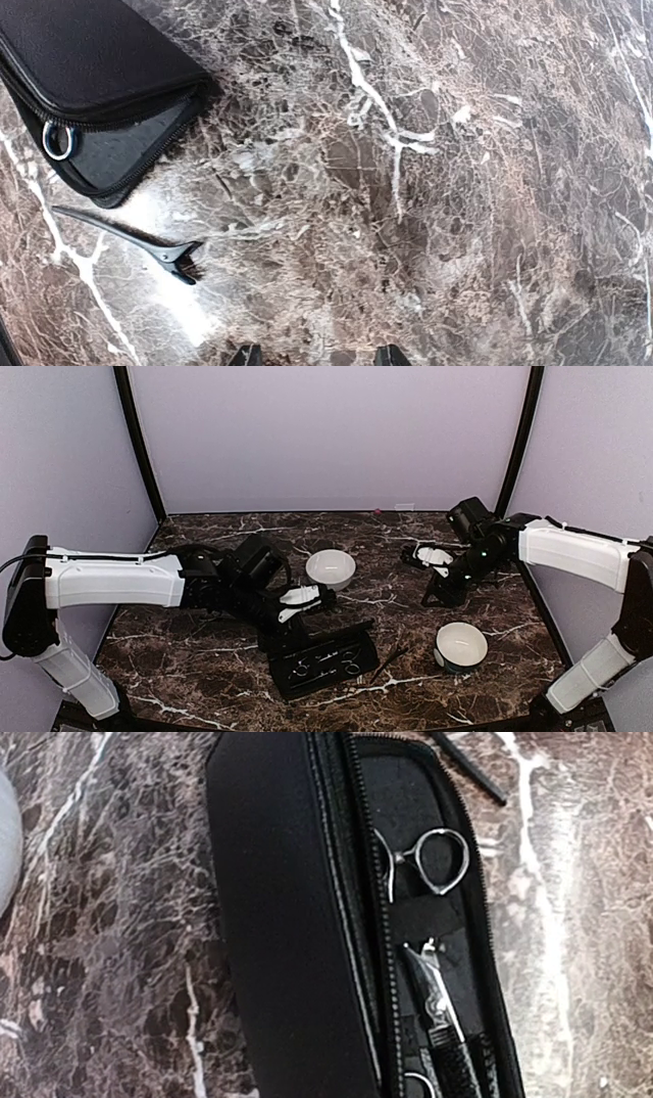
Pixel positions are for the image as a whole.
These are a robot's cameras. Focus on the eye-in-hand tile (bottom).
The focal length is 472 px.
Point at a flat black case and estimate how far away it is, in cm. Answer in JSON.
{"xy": [287, 900], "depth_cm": 13.1}
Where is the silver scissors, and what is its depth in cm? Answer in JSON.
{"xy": [432, 862], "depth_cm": 20.7}
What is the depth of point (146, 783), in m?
0.221
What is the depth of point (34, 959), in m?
0.199
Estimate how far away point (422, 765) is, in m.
0.219
